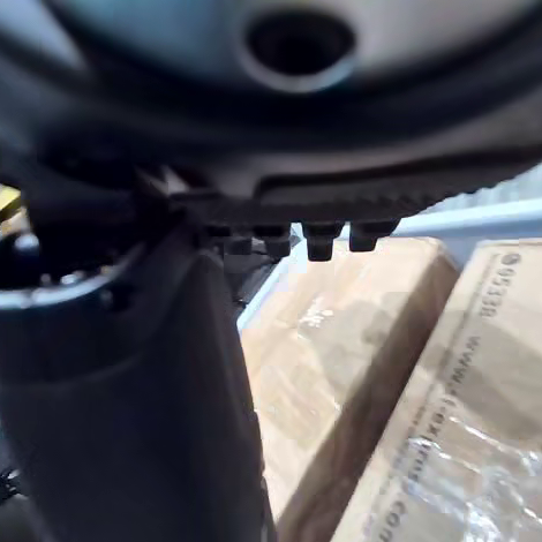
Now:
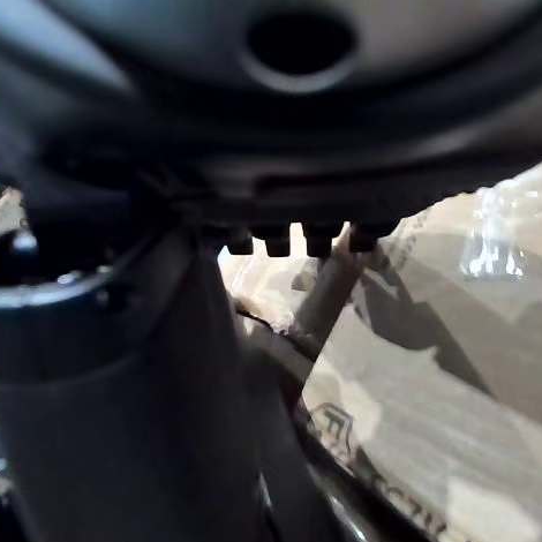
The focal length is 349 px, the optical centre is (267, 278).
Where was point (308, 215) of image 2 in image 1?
on the gripper
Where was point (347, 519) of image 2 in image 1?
out of view
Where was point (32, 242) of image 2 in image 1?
on the gripper
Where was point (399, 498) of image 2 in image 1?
out of view
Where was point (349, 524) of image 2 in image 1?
out of view
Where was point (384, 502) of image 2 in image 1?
out of view
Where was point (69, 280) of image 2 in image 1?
on the gripper
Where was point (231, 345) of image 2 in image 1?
on the gripper
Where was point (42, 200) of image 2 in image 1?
on the gripper
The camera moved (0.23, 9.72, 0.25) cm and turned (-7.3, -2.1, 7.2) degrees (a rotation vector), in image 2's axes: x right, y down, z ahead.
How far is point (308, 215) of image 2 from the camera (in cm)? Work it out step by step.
In image 1: it moves with the camera, so can't triangulate
Depth ≈ 6.7 cm
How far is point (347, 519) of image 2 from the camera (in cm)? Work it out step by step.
In image 1: out of view, so can't triangulate
Depth ≈ 9.0 cm
